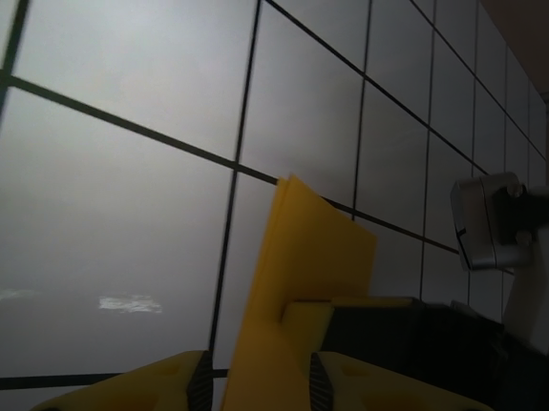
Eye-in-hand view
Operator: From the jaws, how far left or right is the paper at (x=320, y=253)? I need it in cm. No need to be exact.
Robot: right by 4
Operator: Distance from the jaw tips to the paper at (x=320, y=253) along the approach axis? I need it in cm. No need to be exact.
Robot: 13
